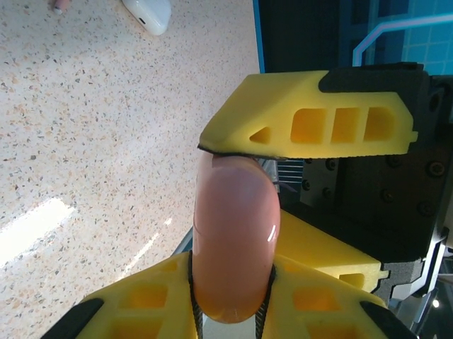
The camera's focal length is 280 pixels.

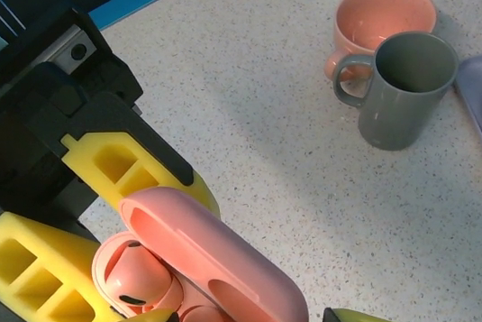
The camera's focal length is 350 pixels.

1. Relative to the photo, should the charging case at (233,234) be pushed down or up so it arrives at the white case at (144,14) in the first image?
up
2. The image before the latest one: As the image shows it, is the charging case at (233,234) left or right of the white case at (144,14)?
right
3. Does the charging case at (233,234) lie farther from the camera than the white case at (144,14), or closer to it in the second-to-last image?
closer
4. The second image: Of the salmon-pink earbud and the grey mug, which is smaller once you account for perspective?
the salmon-pink earbud
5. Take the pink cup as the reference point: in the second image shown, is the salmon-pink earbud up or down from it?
down
